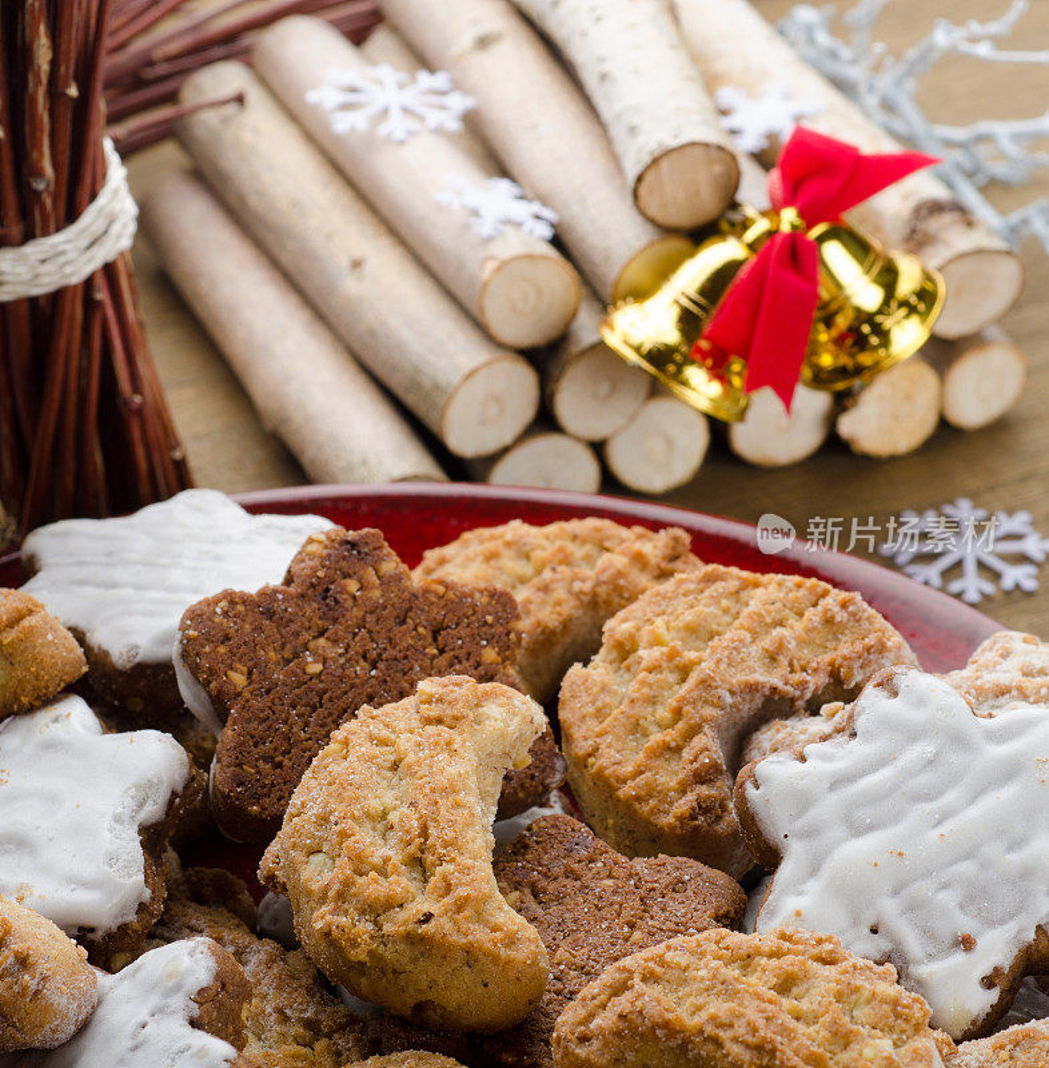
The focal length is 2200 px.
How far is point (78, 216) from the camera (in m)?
0.390
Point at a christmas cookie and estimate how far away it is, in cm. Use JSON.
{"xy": [415, 859], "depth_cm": 31.3}
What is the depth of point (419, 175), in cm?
50.0
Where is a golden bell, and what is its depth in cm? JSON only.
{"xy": [838, 337], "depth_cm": 46.8}
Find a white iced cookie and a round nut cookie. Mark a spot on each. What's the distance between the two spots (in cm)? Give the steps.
White iced cookie: at (154, 578), depth ~ 37.0 cm
Round nut cookie: at (706, 700), depth ~ 34.8 cm
Difference in the image plane ~ 9.3 cm
Depth difference = 37.0 - 34.8 = 2.2 cm
Total distance = sqrt(difference in the image plane**2 + depth difference**2) = sqrt(9.3**2 + 2.2**2) = 9.6 cm
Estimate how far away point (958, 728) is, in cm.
32.1
